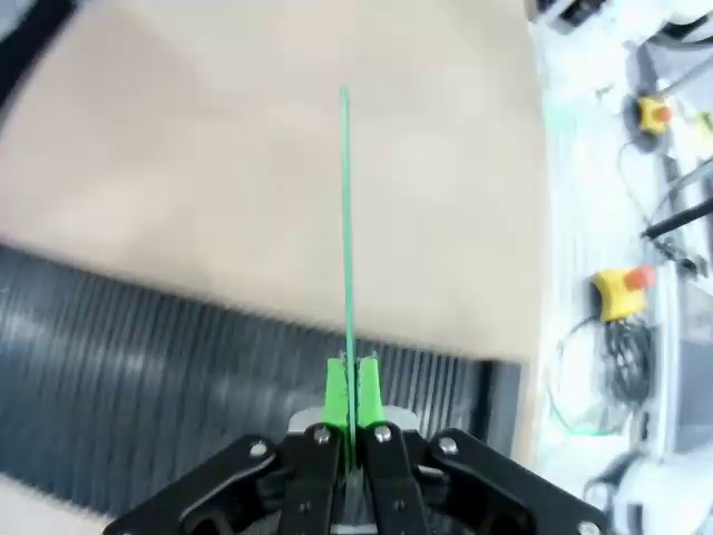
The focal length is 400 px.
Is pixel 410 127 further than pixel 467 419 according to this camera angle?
Yes

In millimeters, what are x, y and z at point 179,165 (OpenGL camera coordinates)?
(-152, 93, -318)

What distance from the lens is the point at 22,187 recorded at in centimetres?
26.9

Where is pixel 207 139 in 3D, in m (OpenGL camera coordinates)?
(-0.132, 0.119, -0.330)

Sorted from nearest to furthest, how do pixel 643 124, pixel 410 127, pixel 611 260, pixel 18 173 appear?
1. pixel 18 173
2. pixel 410 127
3. pixel 611 260
4. pixel 643 124

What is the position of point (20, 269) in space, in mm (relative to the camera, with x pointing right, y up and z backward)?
(-263, 3, -238)

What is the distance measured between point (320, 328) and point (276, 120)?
196 millimetres

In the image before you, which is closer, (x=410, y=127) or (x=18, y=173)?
(x=18, y=173)

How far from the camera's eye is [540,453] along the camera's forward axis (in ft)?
1.682

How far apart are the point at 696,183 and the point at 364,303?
1007 millimetres

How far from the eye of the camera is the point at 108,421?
237mm

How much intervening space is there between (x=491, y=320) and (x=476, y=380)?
0.073 metres

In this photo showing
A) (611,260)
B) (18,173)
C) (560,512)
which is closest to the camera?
(560,512)

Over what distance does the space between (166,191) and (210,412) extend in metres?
0.184

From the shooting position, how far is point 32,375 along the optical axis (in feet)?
0.738

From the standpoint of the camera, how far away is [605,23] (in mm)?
569

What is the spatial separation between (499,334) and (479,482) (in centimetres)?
29.8

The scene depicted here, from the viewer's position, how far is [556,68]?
0.704 metres

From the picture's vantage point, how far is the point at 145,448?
0.241 m

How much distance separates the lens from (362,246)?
13.74 inches

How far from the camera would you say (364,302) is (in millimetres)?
338

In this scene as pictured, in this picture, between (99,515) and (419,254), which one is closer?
(99,515)

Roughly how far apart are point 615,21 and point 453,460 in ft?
2.772
